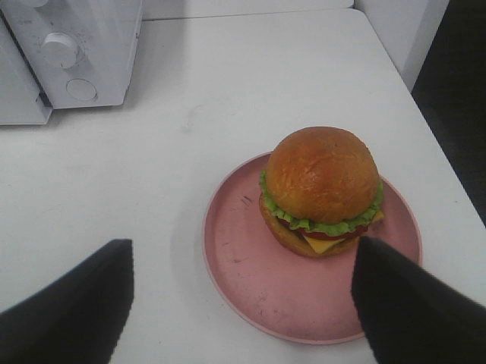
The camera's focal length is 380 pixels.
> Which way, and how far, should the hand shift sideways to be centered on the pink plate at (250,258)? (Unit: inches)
right by 0.5
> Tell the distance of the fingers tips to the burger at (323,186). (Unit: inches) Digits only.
7.7
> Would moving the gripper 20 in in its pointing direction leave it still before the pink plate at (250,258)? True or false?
false
